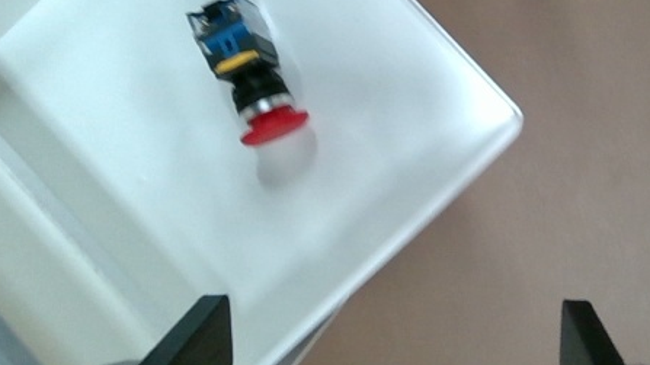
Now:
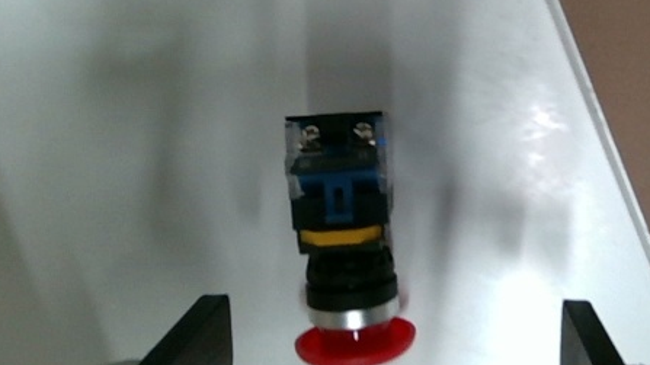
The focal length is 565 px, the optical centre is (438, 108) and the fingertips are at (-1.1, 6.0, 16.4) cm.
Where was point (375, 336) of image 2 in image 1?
[285, 116]
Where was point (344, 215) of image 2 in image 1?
[233, 50]
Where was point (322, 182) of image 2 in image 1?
[217, 40]
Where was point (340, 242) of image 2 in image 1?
[237, 65]
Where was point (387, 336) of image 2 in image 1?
[290, 113]
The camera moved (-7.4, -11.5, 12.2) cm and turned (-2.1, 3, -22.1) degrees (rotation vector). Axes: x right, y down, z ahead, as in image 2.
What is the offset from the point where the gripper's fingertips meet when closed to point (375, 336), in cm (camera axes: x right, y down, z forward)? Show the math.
Match in image 1: (285, 116)
Lens distortion: small
With the camera's turn undone = (285, 116) rotated by (2.1, -3, 22.1) degrees = (266, 31)
Disparity in y = 31 - 336 = -305 px
Pixels from centre = 31 - 108 = -77 px
Depth = (focal length * move down - pixels from centre * move ahead) / disparity = (565 * (-11.5) - (-77) * 12.2) / (-305) = (-6497.5 - (-939.4)) / (-305) = -5558.1 / (-305) = 18.2 cm
Right of the camera = (x - centre x) * depth / focal length = (375 - 438) * 18.2 / 565 = -2.0 cm
Down from the camera = (y - centre y) * depth / focal length = (336 - 108) * 18.2 / 565 = 7.3 cm
From the fingertips = (right, down, depth) - fingertips = (-2.0, 7.3, 18.2) - (-1.1, 6.0, 16.4) = (-0.9, 1.3, 1.8) cm
Between the fingers? no
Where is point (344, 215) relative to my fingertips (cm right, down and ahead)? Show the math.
Match in image 1: (233, 50)
Lens distortion: small
With the camera's turn undone = (233, 50) rotated by (2.1, -3, 22.1) degrees = (240, -53)
Disparity in y = -53 - 215 = -268 px
Pixels from centre = -53 - 108 = -161 px
Depth = (focal length * move down - pixels from centre * move ahead) / disparity = (565 * (-11.5) - (-161) * 12.2) / (-268) = (-6497.5 - (-1964.2)) / (-268) = -4533.3 / (-268) = 16.9 cm
Right of the camera = (x - centre x) * depth / focal length = (344 - 438) * 16.9 / 565 = -2.8 cm
Down from the camera = (y - centre y) * depth / focal length = (215 - 108) * 16.9 / 565 = 3.2 cm
From the fingertips = (right, down, depth) - fingertips = (-2.8, 3.2, 16.9) - (-1.1, 6.0, 16.4) = (-1.7, -2.8, 0.5) cm
Between the fingers? no
